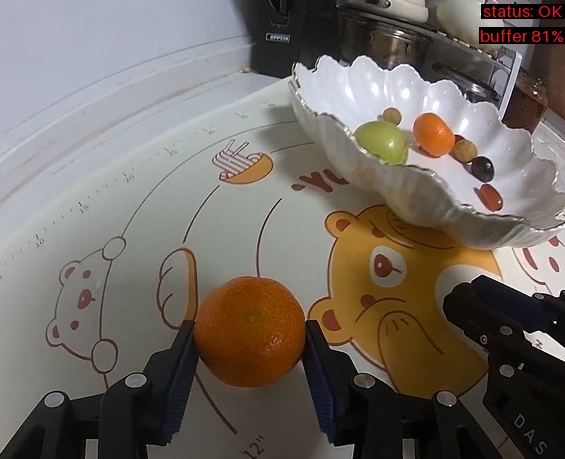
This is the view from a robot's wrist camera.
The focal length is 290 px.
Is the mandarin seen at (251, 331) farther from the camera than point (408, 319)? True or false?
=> false
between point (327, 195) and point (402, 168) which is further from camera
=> point (327, 195)
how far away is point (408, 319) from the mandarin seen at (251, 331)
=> 0.108 m
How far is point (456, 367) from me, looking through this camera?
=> 0.133 m
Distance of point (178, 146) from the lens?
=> 0.261 m
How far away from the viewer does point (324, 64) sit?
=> 0.274 m
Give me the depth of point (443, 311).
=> 0.158 m
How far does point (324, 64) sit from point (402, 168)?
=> 0.202 m
